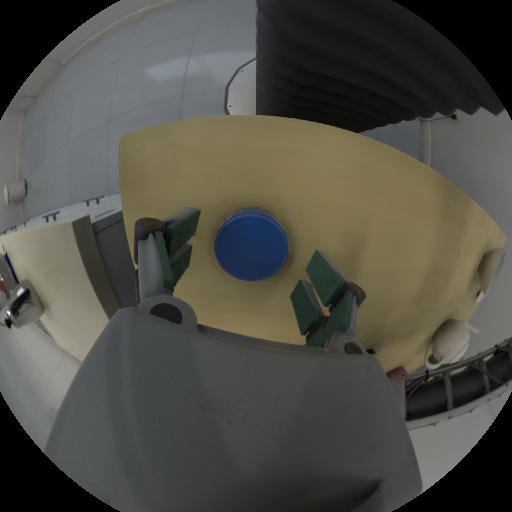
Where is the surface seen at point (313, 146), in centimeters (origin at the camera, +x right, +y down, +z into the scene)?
(5.1, -9.8, 12.9)

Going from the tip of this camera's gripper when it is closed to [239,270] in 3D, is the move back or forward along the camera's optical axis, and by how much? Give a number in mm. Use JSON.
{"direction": "forward", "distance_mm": 26}

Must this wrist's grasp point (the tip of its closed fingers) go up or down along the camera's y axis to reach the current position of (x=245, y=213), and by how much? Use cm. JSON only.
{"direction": "up", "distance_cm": 3.9}

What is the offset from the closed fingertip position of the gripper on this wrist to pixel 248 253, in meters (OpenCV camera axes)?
(-0.002, -0.008, 0.019)

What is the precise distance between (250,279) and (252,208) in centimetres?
6.4

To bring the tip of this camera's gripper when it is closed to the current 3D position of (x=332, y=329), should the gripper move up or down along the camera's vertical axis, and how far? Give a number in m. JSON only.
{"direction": "down", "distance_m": 0.026}

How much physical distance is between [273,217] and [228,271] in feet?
0.203

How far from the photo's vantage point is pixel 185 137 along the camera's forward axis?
12.4cm

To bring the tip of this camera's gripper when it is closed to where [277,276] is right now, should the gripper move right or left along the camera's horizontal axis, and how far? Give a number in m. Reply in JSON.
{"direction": "right", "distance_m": 0.028}

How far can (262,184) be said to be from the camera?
0.146 m

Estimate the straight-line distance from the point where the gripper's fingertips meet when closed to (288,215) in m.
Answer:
0.063

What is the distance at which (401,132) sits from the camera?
689 mm

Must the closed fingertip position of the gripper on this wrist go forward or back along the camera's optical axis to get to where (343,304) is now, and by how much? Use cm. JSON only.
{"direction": "back", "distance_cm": 5.1}

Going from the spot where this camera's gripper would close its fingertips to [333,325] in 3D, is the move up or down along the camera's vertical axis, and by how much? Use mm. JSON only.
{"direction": "down", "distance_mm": 27}

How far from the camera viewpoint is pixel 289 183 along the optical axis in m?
0.145

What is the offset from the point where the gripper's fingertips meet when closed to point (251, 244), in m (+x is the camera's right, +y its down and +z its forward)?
(0.001, -0.015, 0.015)

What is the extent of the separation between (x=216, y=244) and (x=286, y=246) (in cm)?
5.9

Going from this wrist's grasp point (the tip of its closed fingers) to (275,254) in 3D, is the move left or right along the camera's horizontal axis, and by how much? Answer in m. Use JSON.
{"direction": "right", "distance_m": 0.021}

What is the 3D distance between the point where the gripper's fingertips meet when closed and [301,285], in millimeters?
47

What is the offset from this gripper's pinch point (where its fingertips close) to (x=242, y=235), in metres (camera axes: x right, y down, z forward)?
(-0.007, -0.022, 0.012)
